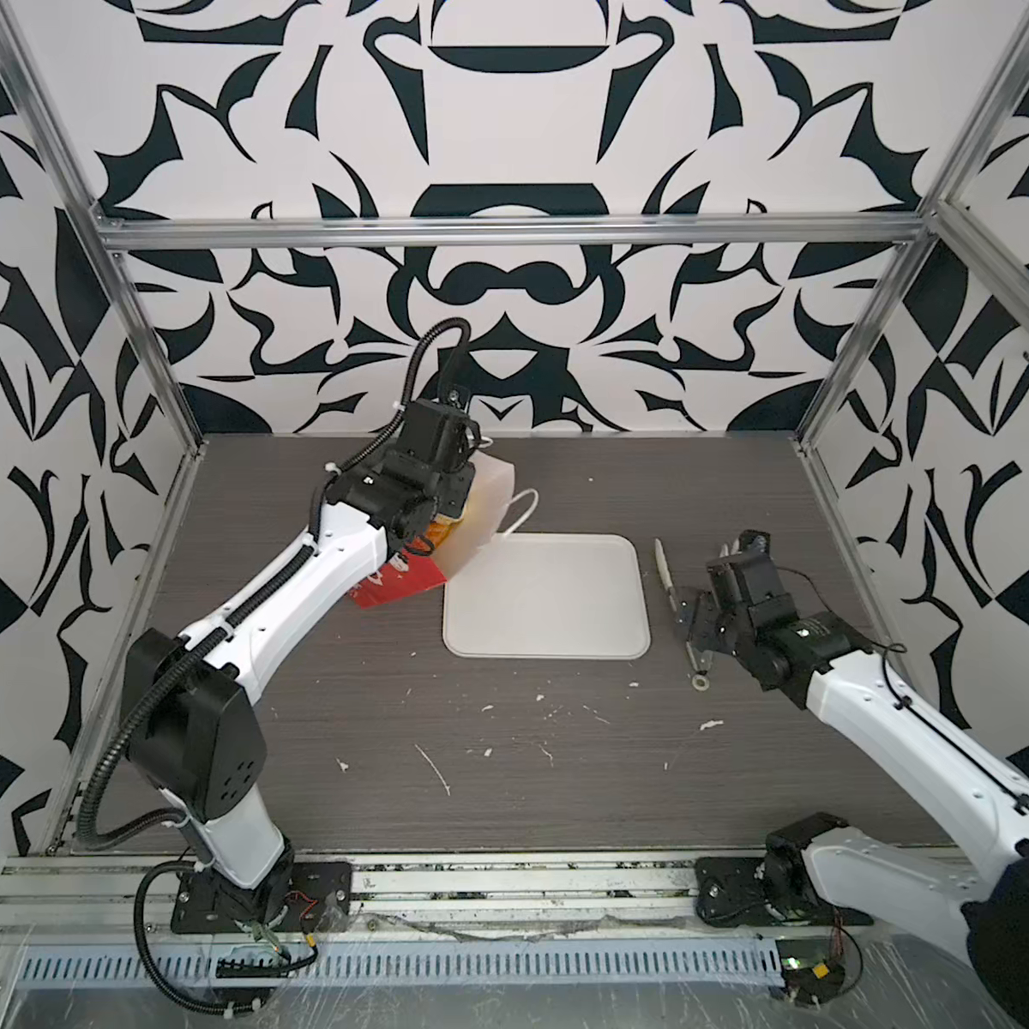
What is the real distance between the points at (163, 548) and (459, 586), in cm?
53.6
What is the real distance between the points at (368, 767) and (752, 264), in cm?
93.4
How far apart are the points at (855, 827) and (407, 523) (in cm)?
54.2
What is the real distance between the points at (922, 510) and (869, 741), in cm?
58.0
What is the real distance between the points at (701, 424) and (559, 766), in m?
0.734
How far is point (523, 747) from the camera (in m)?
0.867
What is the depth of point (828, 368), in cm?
116.4
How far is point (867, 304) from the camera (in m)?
1.055
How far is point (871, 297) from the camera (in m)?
1.041
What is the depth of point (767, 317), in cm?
108.6
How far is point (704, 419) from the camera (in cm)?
126.1
